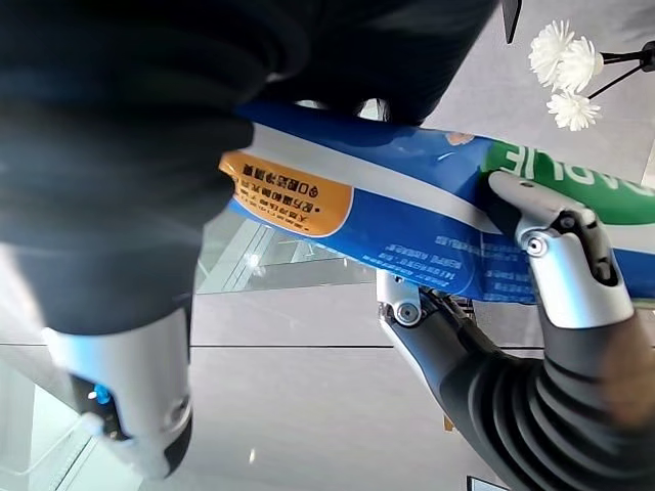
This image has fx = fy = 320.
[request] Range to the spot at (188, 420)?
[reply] ~8.7 cm
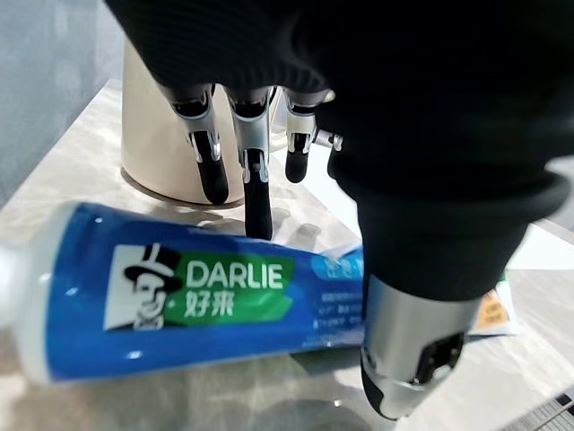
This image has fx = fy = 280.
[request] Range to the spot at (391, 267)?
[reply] ~6.6 cm
